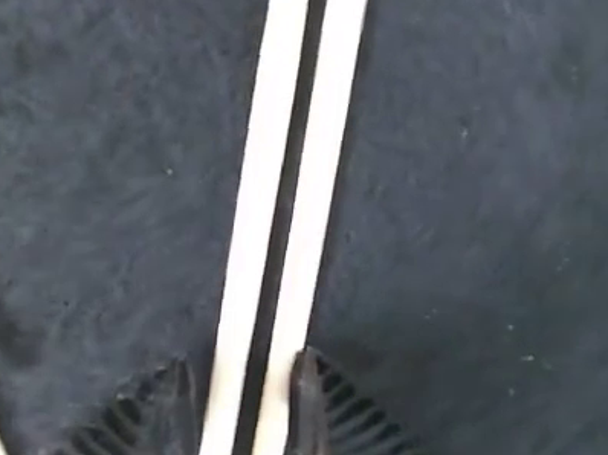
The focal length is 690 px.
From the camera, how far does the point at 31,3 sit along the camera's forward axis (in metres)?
0.110

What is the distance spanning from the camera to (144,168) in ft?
0.390

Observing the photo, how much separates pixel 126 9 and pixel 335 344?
0.070 metres

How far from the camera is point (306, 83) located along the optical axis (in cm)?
12.1

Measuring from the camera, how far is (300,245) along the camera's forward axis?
0.414ft

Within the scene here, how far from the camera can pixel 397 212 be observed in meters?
0.128

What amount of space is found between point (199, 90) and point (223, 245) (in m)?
0.027

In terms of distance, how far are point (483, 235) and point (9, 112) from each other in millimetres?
86

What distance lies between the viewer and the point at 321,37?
0.388ft

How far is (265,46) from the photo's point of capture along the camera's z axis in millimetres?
116

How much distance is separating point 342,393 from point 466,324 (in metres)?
0.034

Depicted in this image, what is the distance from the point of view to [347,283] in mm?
130

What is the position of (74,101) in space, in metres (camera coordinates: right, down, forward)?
(-0.039, -0.021, 0.115)

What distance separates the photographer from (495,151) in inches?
5.06

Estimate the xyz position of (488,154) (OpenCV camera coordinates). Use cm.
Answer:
(3.2, -1.3, 12.8)

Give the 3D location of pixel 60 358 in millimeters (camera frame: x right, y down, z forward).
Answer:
(-45, 24, 124)

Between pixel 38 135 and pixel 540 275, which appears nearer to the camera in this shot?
pixel 38 135
